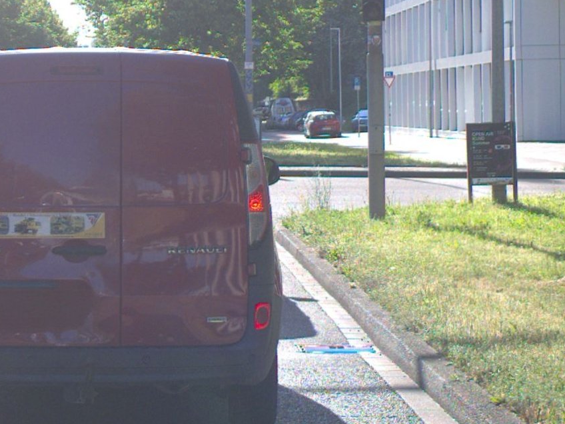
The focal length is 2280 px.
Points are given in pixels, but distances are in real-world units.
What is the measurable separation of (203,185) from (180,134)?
24 centimetres

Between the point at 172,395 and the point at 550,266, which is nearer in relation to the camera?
the point at 172,395

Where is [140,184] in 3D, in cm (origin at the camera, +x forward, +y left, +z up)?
(996, 62, 12)

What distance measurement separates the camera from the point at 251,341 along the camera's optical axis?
1005 centimetres

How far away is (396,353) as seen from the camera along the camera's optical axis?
579 inches

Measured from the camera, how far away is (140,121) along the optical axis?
32.7ft

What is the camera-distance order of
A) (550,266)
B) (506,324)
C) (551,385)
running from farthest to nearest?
(550,266), (506,324), (551,385)

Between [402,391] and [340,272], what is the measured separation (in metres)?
7.17

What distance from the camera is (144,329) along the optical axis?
9964 mm

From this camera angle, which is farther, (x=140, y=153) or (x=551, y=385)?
(x=551, y=385)

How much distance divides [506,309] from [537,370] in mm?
3374

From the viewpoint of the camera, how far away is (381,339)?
15.5 metres

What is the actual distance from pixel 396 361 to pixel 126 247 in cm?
463

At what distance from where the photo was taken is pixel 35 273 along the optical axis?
9896 mm

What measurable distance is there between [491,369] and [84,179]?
3182 mm

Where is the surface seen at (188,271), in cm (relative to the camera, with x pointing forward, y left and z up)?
(999, 41, -26)

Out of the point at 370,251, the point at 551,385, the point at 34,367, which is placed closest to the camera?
the point at 34,367

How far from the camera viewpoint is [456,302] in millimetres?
15663

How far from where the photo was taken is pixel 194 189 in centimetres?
997

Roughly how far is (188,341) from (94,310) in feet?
1.43

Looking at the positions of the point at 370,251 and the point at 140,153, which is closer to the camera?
the point at 140,153

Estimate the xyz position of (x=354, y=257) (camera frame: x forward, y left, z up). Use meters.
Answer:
(20.53, -0.65, -0.40)

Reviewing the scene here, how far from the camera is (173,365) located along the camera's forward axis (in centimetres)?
991
